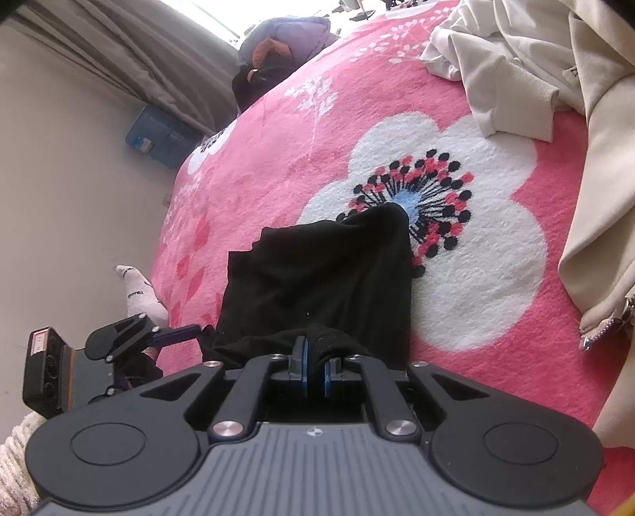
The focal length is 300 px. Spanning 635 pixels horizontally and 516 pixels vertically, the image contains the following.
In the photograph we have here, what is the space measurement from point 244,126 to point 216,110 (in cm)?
113.0

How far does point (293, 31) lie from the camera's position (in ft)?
2.004

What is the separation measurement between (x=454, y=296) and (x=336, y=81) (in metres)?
0.365

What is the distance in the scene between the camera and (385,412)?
0.061m

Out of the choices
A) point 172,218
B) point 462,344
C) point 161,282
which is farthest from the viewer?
point 172,218

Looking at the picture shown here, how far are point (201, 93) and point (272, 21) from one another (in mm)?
870

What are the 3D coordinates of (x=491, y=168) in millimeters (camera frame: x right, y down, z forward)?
(129, -77, 183)

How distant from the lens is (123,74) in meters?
0.975

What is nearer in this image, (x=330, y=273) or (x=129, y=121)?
(x=330, y=273)

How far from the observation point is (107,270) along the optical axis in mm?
1057

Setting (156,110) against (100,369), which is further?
(156,110)

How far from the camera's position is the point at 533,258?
14.3cm

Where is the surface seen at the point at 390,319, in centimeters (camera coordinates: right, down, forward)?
(4.5, 3.1, 18.1)

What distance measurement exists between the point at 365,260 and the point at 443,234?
61 mm

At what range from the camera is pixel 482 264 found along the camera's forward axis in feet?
0.542

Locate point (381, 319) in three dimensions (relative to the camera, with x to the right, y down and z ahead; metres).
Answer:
(0.040, 0.031, 0.184)

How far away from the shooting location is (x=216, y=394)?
0.073 m

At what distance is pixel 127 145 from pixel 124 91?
1.015 ft

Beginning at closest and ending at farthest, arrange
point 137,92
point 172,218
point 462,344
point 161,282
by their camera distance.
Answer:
1. point 462,344
2. point 161,282
3. point 172,218
4. point 137,92

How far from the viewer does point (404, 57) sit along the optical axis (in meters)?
0.293

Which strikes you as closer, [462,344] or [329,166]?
[462,344]

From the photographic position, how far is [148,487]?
0.034 m
